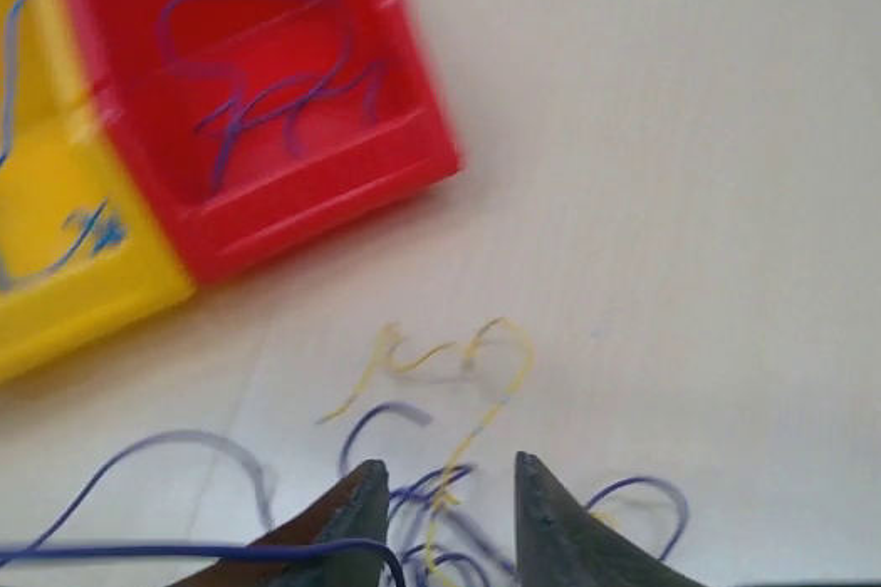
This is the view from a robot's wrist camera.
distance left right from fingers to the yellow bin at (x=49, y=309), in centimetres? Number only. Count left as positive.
15.1
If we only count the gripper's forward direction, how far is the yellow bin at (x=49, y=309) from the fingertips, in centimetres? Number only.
9.8
